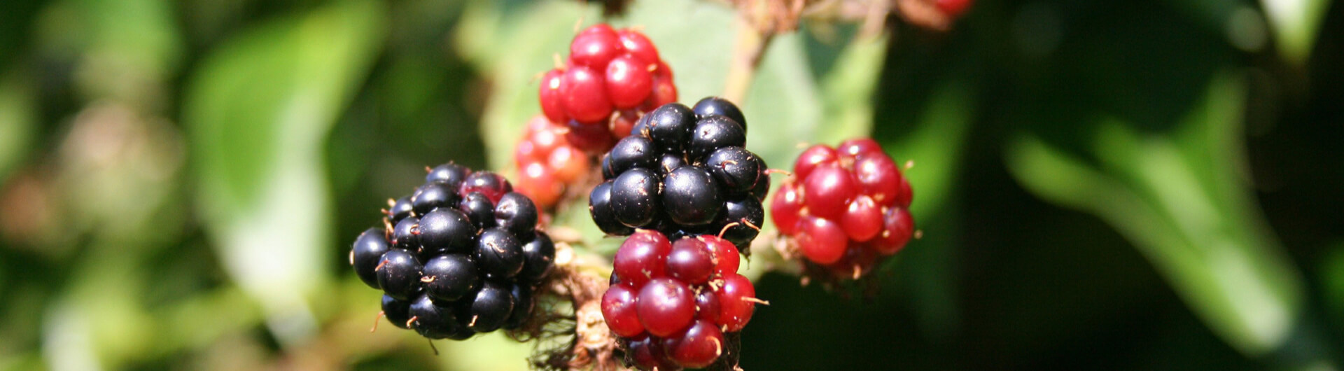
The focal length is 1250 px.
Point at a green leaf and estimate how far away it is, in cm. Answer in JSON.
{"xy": [1183, 213], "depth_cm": 16.2}
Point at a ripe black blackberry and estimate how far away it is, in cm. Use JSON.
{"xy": [457, 254], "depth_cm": 11.3}
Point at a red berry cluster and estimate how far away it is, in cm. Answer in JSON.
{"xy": [844, 206], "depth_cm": 12.1}
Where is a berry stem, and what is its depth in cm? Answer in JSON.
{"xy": [745, 59], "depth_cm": 13.7}
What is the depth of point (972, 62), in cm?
17.8
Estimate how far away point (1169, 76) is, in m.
0.171
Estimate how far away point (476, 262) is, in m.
0.114
